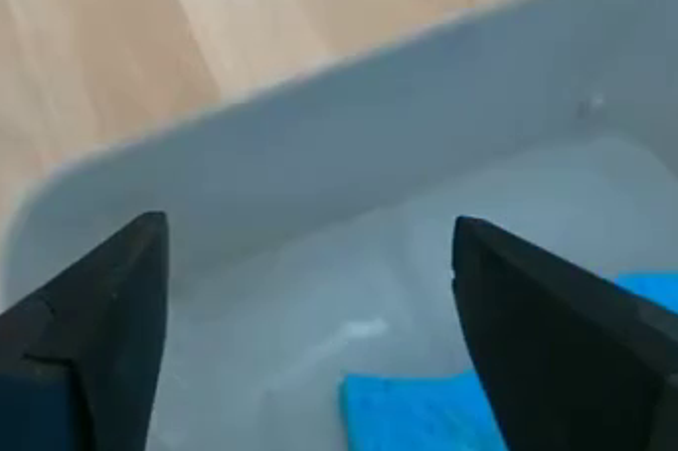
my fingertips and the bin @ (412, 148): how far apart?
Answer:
I estimate 88 mm.
